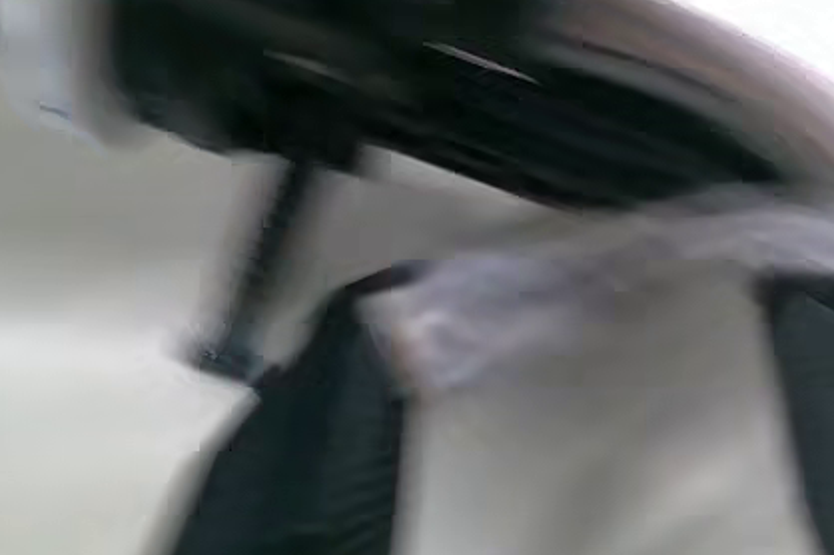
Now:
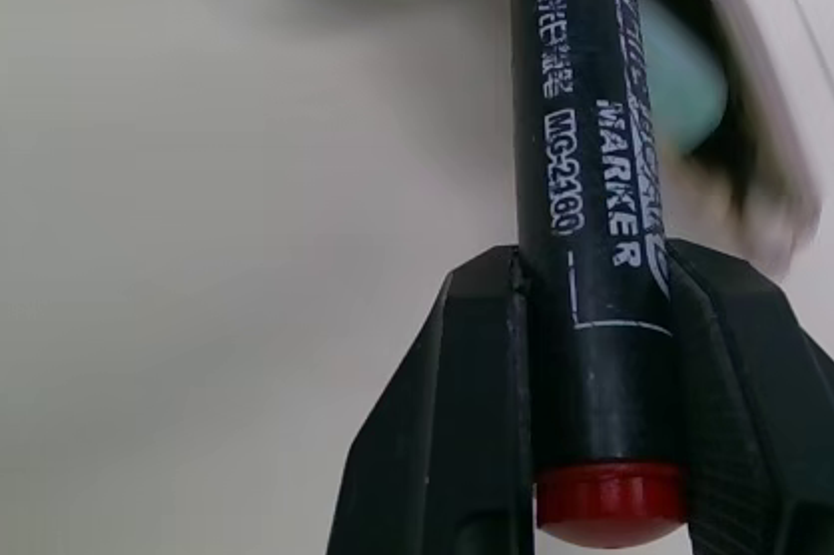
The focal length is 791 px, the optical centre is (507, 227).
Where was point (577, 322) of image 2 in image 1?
moved
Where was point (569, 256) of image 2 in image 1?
moved
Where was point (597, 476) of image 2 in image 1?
moved
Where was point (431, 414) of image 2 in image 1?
on the gripper
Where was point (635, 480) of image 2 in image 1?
moved
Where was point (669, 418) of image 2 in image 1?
on the gripper
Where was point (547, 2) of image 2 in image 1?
moved
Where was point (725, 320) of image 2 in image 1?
on the gripper
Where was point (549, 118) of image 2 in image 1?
moved
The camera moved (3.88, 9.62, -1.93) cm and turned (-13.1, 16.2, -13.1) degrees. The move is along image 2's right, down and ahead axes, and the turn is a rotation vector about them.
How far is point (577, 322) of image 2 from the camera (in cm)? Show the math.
In image 1: it moved, so can't triangulate
Depth ≈ 8.3 cm
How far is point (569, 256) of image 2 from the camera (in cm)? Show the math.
In image 1: it moved, so can't triangulate
Depth ≈ 8.8 cm
